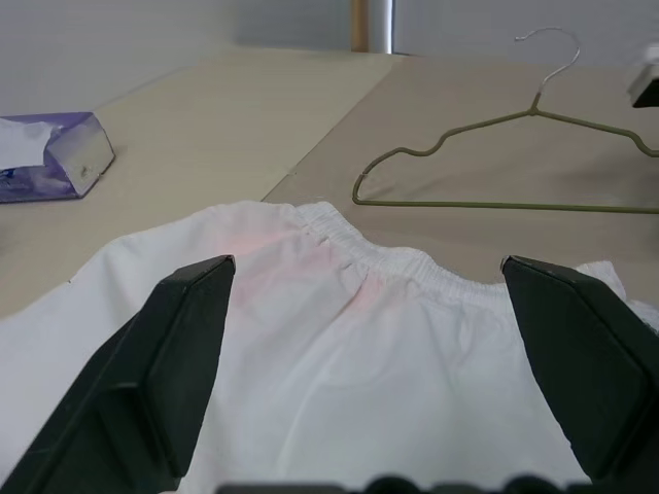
Between the surface at <345, 307> and the surface at <592, 467>, the one closer to the camera is the surface at <592, 467>.
Taking depth into account, the surface at <629, 285> and the surface at <186, 207> are 37 cm apart.
The depth at the surface at <253, 375> is 23 cm.
Of the surface at <186, 207> and the surface at <629, 285>, the one farther from the camera is the surface at <186, 207>.
Along the camera's viewing axis, the surface at <174, 417> is 7 cm out.
From the viewpoint of this photo, the surface at <310, 117> is 54 cm away.
